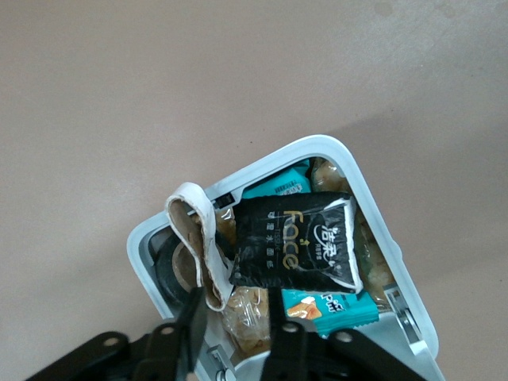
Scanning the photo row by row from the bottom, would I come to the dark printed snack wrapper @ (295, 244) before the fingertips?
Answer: No
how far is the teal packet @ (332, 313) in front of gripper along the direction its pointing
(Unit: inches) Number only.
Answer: 0.8
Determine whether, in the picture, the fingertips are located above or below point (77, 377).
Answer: Above
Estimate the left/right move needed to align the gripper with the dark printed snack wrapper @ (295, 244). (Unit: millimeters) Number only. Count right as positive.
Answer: 32
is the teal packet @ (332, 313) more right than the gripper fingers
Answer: Yes
